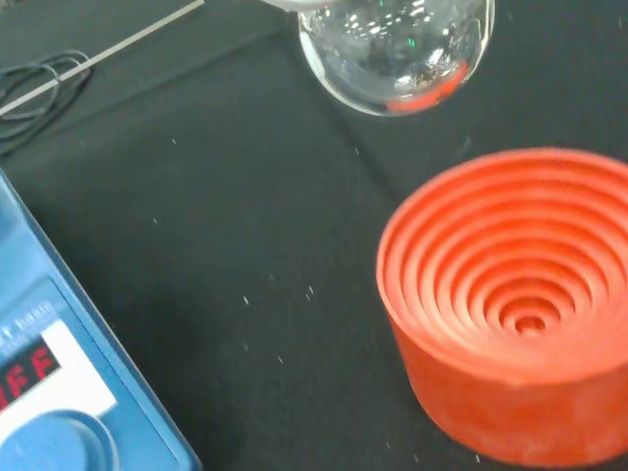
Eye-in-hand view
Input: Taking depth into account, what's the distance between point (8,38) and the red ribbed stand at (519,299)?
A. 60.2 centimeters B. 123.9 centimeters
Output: A.
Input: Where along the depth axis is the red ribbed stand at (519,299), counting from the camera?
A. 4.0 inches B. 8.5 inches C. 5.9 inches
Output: B.
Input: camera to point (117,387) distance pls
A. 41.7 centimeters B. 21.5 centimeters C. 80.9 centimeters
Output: B.
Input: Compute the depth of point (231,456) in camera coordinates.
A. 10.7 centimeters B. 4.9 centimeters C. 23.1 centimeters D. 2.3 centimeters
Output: C.
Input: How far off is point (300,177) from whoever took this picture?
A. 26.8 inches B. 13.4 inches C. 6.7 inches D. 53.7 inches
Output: B.
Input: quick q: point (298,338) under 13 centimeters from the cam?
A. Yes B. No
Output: B.
